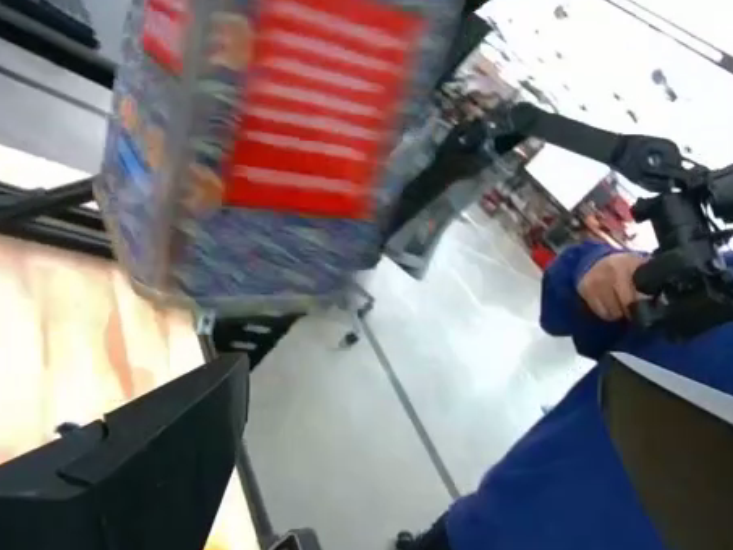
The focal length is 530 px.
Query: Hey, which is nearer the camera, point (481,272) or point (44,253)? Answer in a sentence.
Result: Point (44,253) is closer.
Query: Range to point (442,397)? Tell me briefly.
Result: 9.2 feet or so.
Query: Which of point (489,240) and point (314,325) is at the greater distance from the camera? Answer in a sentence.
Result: Point (489,240) is deeper.
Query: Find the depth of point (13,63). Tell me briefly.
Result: Close to 8.2 feet.
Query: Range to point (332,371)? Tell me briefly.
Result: 7.7 feet.
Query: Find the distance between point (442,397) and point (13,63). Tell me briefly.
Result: Around 8.7 feet, point to point.
